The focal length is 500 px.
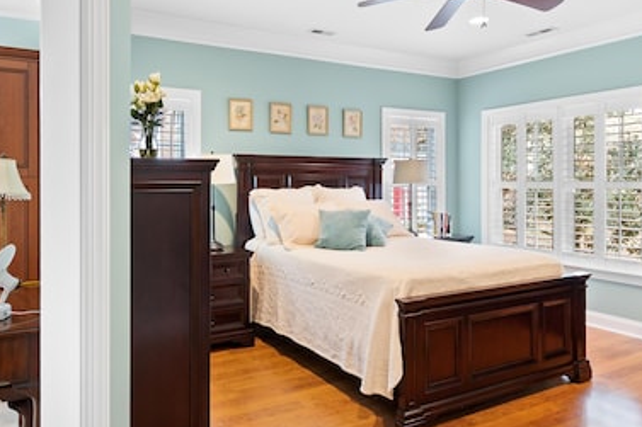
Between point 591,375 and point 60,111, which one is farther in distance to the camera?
point 591,375

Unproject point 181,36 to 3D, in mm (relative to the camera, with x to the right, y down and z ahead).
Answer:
(-1294, -1630, 4462)

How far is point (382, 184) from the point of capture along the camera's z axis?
5.56 metres

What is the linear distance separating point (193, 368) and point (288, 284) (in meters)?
1.64

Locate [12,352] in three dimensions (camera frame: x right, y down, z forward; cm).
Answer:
(-114, 51, 175)

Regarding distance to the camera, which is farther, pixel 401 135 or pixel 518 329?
pixel 401 135

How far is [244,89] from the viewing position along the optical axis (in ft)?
15.8

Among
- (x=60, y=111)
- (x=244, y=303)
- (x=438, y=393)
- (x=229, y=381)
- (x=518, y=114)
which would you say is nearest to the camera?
(x=60, y=111)

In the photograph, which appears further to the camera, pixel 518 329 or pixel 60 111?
pixel 518 329

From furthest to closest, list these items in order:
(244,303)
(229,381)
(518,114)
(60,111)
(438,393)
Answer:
1. (518,114)
2. (244,303)
3. (229,381)
4. (438,393)
5. (60,111)

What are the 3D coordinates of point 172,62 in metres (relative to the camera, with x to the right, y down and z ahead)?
(-1.37, -1.39, 4.46)

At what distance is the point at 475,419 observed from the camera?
2.96 m

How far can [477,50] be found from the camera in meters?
5.75

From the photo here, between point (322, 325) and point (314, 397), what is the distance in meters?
0.45

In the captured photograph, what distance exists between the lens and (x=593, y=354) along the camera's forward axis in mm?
4148

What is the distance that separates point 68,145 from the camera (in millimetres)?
1264

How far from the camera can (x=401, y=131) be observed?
19.5 ft

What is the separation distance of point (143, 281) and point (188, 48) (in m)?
3.14

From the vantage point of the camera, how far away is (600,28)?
15.9ft

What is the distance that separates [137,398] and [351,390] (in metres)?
1.61

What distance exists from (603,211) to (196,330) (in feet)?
14.0

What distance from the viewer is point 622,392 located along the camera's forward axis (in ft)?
11.1

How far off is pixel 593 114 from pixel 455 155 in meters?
1.68
